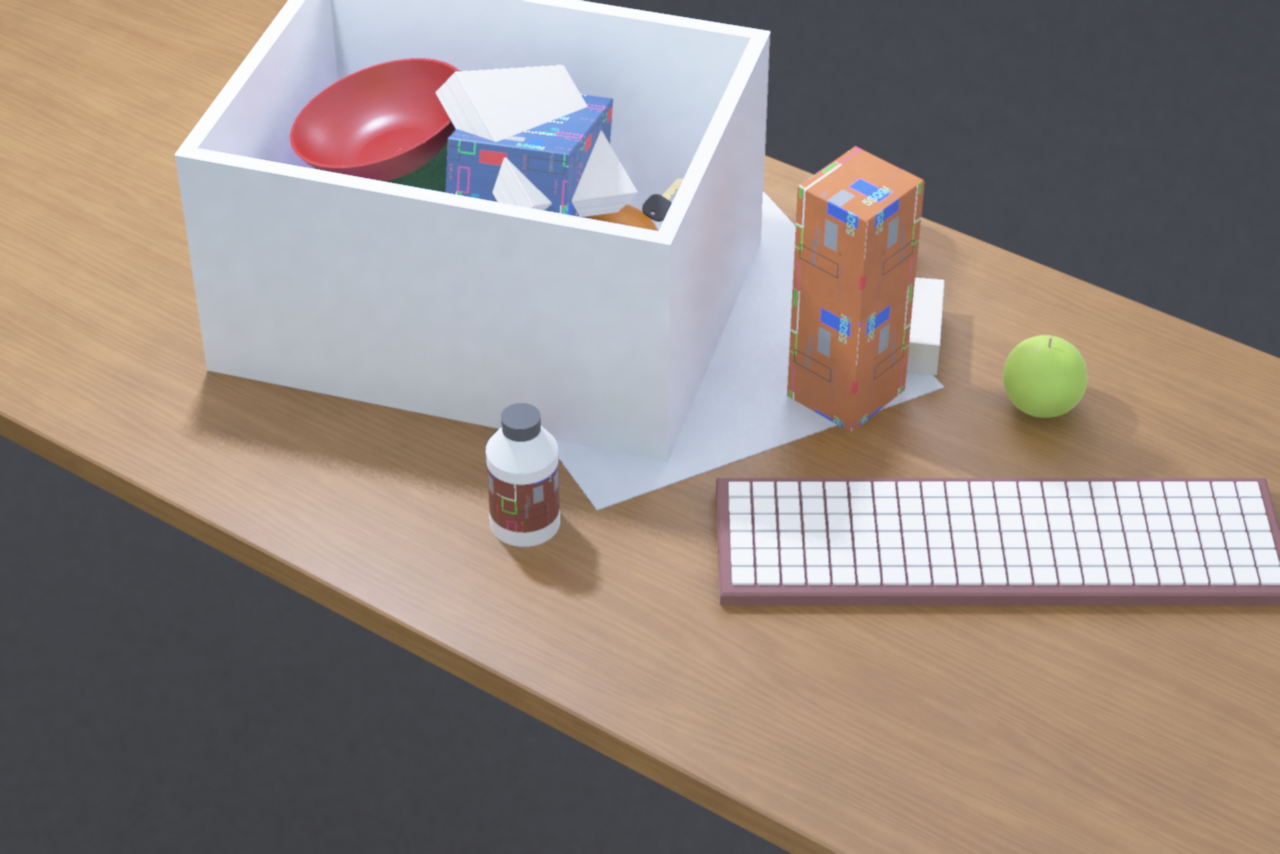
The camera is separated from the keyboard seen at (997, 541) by 1.94 metres.
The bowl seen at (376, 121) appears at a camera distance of 2.13 metres.
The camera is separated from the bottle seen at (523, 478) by 1.92 metres.
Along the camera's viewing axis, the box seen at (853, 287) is 1.97 metres out.
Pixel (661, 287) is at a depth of 1.92 metres.
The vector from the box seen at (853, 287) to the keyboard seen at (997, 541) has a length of 0.22 metres.
